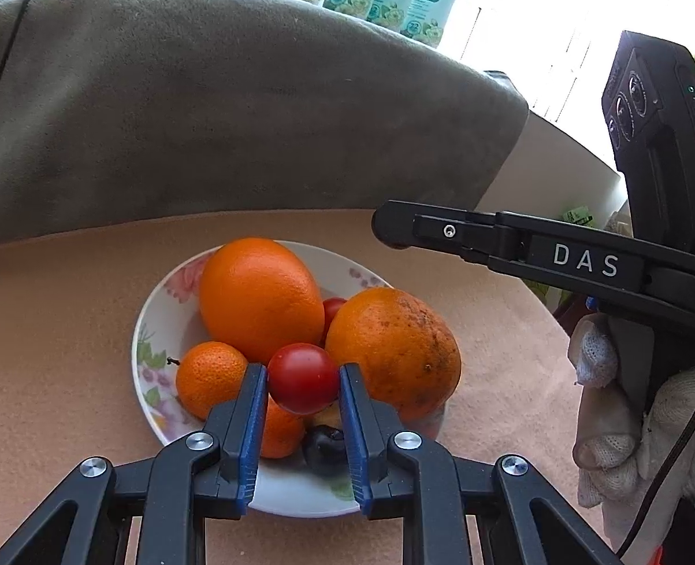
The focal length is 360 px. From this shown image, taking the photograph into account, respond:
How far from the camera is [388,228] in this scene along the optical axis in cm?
15.9

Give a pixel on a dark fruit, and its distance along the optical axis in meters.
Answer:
[322, 447], 0.146 meters

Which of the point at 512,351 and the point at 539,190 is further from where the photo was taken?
the point at 539,190

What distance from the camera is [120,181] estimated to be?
19.5 cm

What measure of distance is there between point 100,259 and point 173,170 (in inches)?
3.21

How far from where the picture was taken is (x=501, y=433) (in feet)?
0.726

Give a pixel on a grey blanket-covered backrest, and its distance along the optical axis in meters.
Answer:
[194,117], 0.197 meters

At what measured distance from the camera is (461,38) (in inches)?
43.17

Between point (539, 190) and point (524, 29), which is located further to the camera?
point (524, 29)

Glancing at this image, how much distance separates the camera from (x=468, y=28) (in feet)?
3.505

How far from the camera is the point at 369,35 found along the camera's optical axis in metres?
0.223

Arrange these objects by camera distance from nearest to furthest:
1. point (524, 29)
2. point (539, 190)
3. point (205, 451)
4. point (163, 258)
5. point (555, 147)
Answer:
point (205, 451), point (163, 258), point (555, 147), point (539, 190), point (524, 29)

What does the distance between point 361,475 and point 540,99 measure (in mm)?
2061

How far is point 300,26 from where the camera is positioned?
19.2cm

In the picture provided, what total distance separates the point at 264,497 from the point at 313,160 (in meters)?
0.248

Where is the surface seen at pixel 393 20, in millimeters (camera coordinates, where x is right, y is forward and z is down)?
(75, 388, -355)

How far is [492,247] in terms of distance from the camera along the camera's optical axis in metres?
0.114

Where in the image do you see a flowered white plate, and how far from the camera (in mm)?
(171, 302), 183 mm

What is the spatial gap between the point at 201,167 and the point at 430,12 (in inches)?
16.45

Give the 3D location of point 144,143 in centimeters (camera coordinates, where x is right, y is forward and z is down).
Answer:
(-12.7, 18.6, -9.0)

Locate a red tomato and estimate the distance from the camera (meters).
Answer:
[303,377], 0.111 meters
